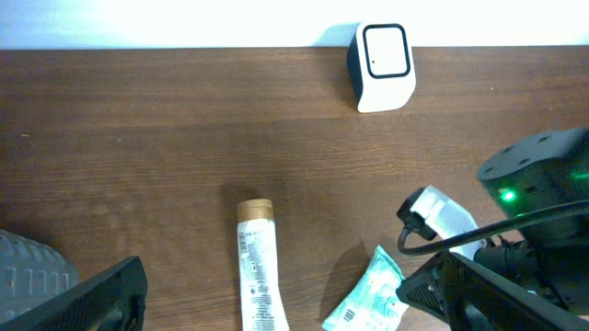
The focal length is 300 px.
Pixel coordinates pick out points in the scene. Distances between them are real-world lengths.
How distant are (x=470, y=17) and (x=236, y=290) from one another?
59.1cm

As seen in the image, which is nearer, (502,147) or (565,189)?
(565,189)

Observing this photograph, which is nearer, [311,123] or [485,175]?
[485,175]

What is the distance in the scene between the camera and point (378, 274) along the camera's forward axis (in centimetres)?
40.3

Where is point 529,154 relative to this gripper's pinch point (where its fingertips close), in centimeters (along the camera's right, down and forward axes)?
(16.1, -4.2, 10.7)

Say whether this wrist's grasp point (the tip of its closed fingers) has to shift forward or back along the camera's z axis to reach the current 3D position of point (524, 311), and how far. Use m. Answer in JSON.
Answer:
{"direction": "back", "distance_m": 0.032}

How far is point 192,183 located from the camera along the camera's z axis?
430 millimetres

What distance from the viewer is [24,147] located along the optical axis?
41.6 centimetres

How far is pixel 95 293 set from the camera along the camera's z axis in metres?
0.07

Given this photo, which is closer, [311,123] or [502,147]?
[311,123]

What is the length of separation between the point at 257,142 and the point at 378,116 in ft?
0.69

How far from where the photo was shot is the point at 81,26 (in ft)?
1.46

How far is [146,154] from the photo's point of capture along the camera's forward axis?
0.44 metres

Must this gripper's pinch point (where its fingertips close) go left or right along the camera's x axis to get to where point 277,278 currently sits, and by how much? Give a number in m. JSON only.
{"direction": "left", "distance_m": 0.024}

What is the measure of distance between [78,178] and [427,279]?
457 millimetres

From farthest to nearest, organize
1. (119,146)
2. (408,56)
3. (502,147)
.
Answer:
(502,147)
(408,56)
(119,146)

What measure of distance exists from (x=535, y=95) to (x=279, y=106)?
502 millimetres

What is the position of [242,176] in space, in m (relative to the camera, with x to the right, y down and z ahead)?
(-0.080, 0.014, 0.443)

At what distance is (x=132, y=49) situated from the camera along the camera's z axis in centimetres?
49.3

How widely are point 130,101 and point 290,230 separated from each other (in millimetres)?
317

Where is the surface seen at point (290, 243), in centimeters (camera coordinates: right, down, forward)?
(-0.8, 10.8, 41.8)

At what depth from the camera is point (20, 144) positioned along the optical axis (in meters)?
0.42

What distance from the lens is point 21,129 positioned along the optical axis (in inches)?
16.74

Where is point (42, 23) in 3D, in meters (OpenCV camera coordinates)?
(-0.373, -0.211, 0.436)

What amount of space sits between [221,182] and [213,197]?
0.080ft

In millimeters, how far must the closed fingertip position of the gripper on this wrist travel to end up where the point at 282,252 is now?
329

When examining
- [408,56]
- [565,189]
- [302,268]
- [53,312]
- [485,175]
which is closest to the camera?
[53,312]
